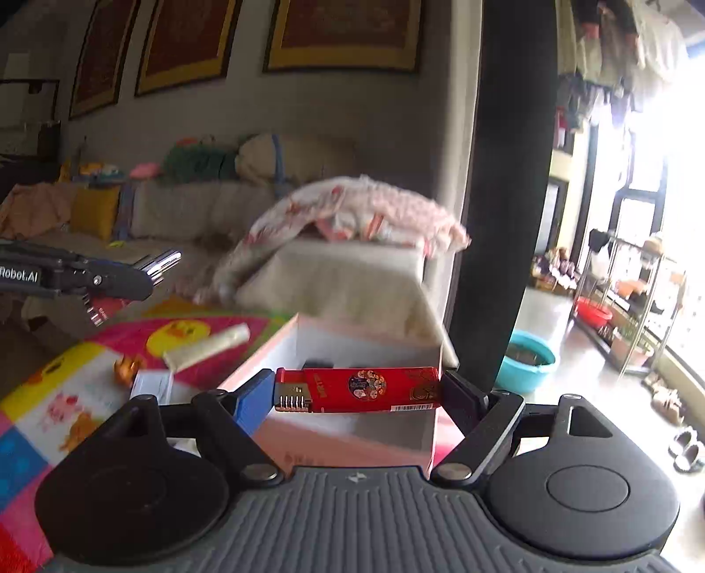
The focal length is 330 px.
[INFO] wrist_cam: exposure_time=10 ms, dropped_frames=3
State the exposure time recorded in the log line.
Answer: 10 ms
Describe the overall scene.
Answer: A robot gripper holds a red item above an open box in a lived-in room, with a colourful cartoon mat nearby. Behind it are a cluttered sofa and framed pictures on the wall. To the right, a bright, tiled area has hanging clothes, a rack and some footwear.
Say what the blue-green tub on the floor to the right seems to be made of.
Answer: Plastic
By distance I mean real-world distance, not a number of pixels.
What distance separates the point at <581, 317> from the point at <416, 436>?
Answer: 248.7 cm
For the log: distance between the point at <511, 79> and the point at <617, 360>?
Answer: 173.4 cm
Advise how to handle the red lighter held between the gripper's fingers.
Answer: Grip gently, away from heat
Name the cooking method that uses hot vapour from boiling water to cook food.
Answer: Steaming
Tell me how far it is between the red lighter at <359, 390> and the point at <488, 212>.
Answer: 93.6 cm
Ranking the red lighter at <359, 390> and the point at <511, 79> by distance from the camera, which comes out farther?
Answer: the point at <511, 79>
